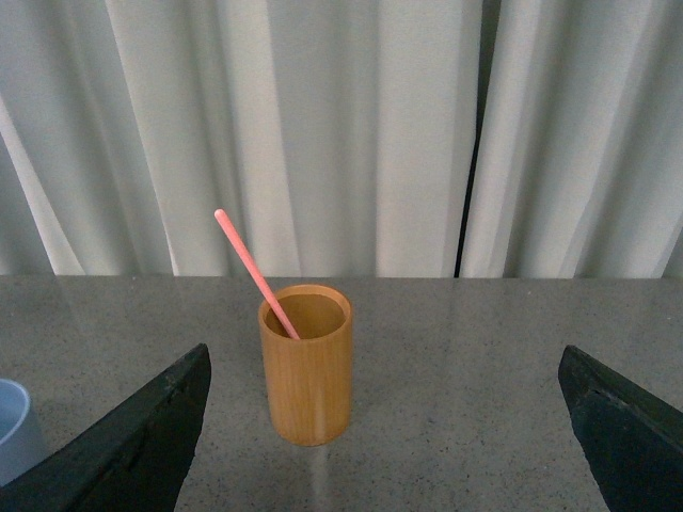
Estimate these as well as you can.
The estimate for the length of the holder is 15 cm.
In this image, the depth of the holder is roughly 34 cm.
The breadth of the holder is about 7 cm.
